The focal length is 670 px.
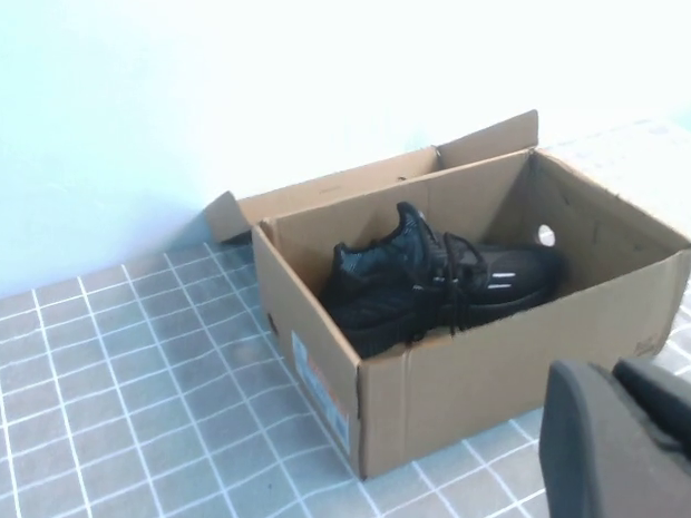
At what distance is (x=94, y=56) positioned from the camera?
0.66m

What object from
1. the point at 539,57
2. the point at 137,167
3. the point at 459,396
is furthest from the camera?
the point at 539,57

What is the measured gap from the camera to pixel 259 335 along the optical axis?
0.67m

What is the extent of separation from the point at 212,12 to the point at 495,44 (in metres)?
0.36

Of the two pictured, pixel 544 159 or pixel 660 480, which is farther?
pixel 544 159

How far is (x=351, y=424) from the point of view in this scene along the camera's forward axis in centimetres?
49.8

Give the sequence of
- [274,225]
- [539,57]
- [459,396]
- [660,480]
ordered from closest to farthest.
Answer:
[660,480], [459,396], [274,225], [539,57]

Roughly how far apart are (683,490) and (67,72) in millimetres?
690

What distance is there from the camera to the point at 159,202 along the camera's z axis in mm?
773

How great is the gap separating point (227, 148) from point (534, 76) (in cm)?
41.9

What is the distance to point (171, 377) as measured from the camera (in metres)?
0.63

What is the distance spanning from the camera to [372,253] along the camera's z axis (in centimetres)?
62.6

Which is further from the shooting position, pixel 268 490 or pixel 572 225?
pixel 572 225

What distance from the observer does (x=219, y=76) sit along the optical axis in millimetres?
722

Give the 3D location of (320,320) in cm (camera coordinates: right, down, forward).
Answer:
(-1.9, 4.6, 50.0)

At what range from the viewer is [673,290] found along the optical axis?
1.871ft

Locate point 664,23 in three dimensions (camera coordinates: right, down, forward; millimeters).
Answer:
(438, -323, 944)

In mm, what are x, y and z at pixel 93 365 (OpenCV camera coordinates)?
(-242, 103, 649)

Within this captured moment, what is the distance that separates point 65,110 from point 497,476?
1.730 ft

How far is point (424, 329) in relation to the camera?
655mm

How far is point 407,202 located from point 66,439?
373mm

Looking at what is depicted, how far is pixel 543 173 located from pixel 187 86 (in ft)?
1.24

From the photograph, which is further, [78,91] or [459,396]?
[78,91]
